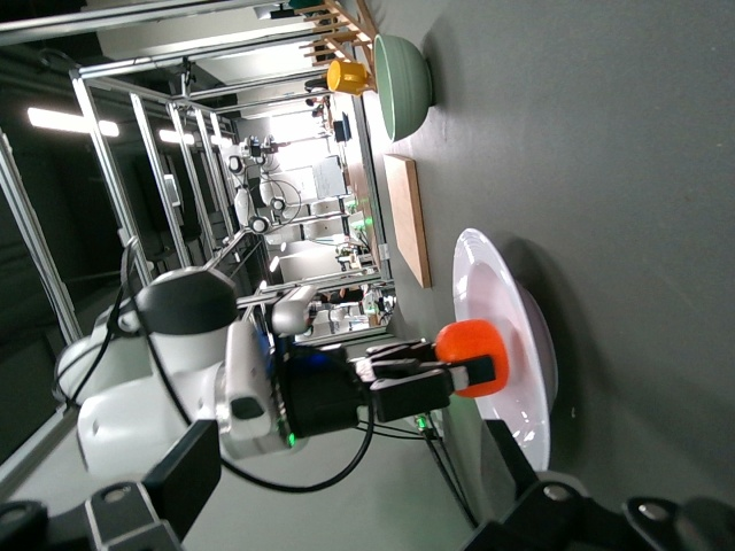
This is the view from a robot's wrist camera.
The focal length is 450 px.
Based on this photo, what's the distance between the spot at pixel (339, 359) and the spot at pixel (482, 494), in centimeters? 48.6 cm
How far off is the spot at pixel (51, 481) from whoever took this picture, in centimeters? 113.4 cm
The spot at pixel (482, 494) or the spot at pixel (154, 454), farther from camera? the spot at pixel (482, 494)
